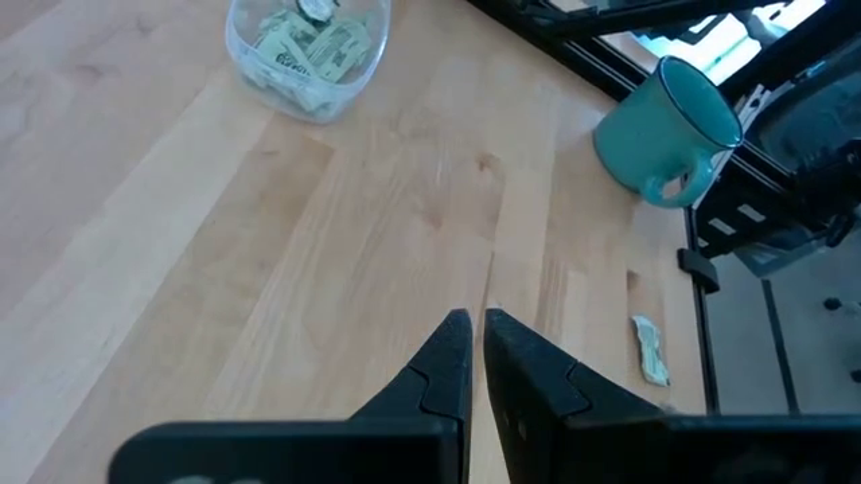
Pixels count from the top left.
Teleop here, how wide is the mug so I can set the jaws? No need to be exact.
0.14 m.
